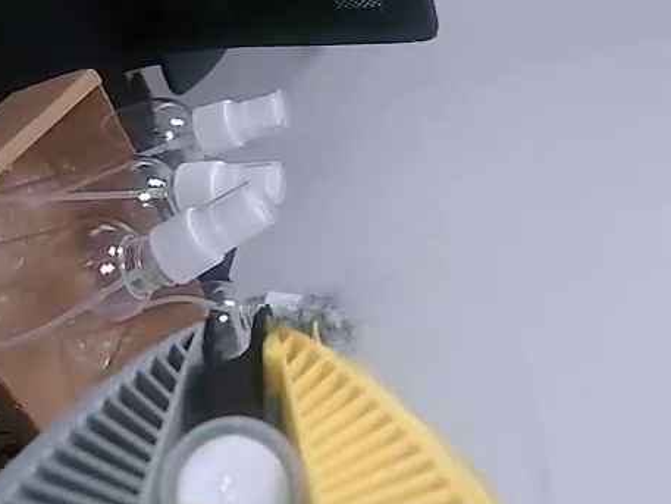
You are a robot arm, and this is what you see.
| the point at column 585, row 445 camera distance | 91 cm |
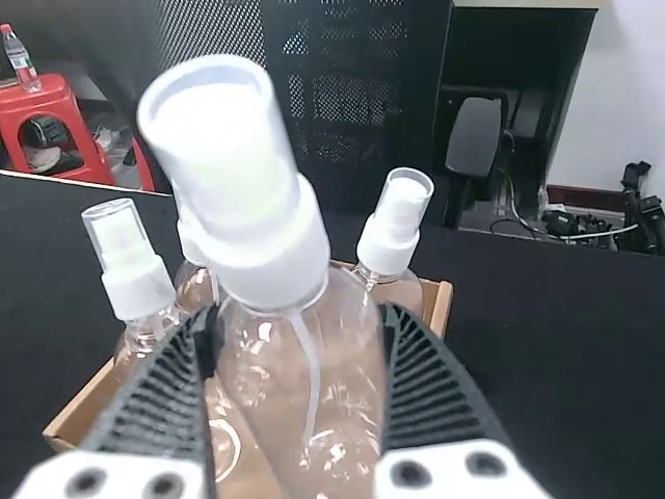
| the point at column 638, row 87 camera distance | 114 cm |
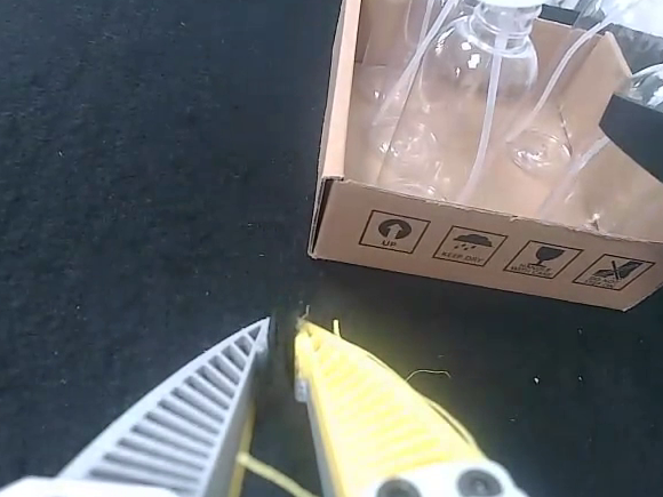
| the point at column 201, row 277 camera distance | 22 cm |
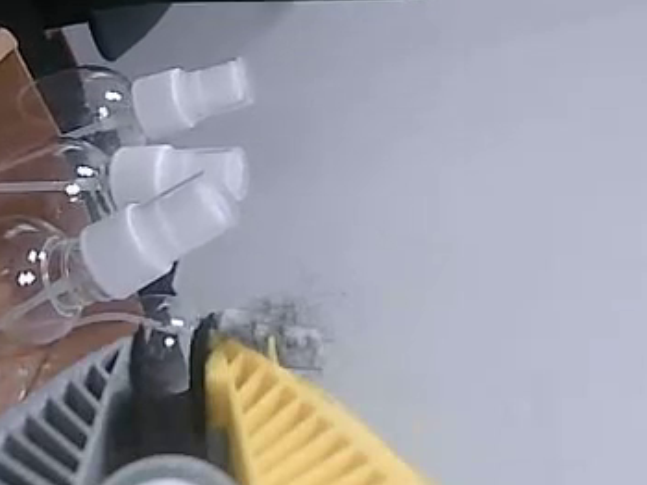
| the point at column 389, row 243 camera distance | 120 cm |
